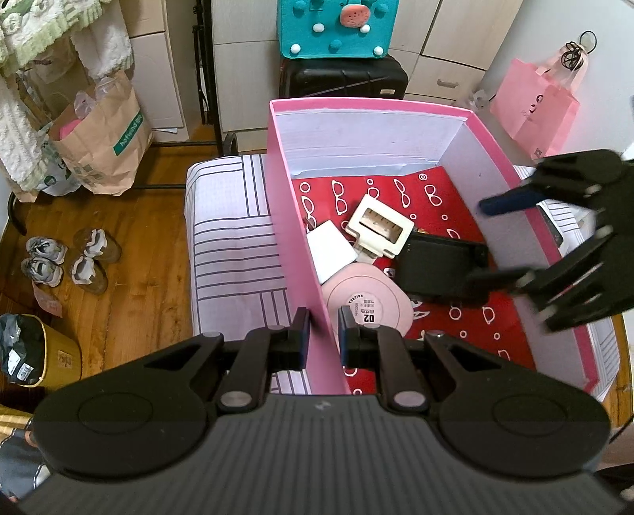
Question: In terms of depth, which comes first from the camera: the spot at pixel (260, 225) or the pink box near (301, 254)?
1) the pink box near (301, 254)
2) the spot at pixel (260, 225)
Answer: 1

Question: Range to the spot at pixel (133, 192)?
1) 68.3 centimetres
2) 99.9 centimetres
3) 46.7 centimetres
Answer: 2

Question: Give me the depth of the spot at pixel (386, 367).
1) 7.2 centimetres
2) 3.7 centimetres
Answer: 1

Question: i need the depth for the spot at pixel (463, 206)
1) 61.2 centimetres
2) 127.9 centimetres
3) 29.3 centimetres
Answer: 3

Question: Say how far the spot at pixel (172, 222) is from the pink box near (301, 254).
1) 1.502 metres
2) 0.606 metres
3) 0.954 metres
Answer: 3

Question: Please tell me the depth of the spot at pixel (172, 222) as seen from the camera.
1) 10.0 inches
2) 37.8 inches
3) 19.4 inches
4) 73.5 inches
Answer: 2

